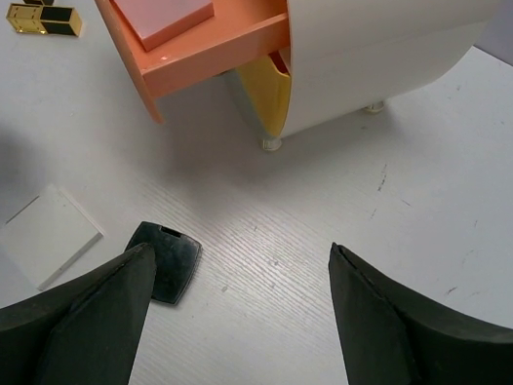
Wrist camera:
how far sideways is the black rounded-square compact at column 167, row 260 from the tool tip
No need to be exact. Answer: Left: 79 mm
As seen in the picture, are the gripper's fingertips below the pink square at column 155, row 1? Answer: Yes
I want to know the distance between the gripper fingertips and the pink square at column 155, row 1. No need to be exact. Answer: 184 mm
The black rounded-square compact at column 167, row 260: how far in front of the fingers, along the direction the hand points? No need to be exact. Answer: 109 mm
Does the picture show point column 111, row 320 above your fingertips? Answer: No
